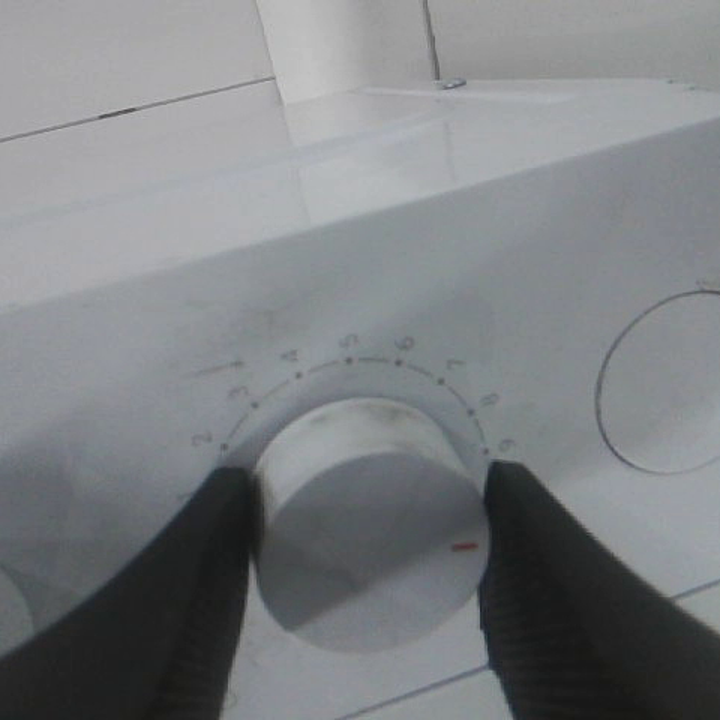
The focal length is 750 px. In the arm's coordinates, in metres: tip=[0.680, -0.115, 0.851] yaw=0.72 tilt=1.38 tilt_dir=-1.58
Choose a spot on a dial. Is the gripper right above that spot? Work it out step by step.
Dial: pixel (362, 525)
Going straight down, the gripper lands at: (359, 525)
Error right in the image ≈ 0.002 m
Error up in the image ≈ 0.013 m
Image right, in the arm's axes = (cos(yaw), sin(yaw)) = (cos(0.72), sin(0.72)) = (0.752, 0.659)
Image up, in the arm's axes = (-sin(yaw), cos(yaw)) = (-0.659, 0.752)
Move = error right × image right + error up × image up = 0.002 × (0.752, 0.659) + 0.013 × (-0.659, 0.752) = (-0.007, 0.011) m
Target = tip + move = (0.680, -0.115) + (-0.007, 0.011) = (0.673, -0.104) m
Distance to move = √((-0.007)² + 0.011²) = 0.013 m
Lined up (within 0.02 m)? 0.013 < 0.02, so yes
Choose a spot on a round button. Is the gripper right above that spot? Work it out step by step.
Round button: pixel (684, 383)
Going straight down, the gripper lands at: (359, 525)
Error right in the image ≈ -0.008 m (measured in the arm's xy plane; from this camera angle, the point appears right of the landing spot)
Error up in the image ≈ -0.005 m (measured in the arm's xy plane; from this camera angle, the point appears above the landing spot)
Image right, in the arm's axes = (cos(yaw), sin(yaw)) = (cos(0.72), sin(0.72)) = (0.752, 0.659)
Image up, in the arm's axes = (-sin(yaw), cos(yaw)) = (-0.659, 0.752)
Move = error right × image right + error up × image up = -0.008 × (0.752, 0.659) + (-0.005) × (-0.659, 0.752) = (-0.003, -0.009) m
Target = tip + move = (0.680, -0.115) + (-0.003, -0.009) = (0.677, -0.124) m
Distance to move = √((-0.003)² + (-0.009)²) = 0.009 m
Lined up (within 0.02 m)? 0.009 < 0.02, so yes
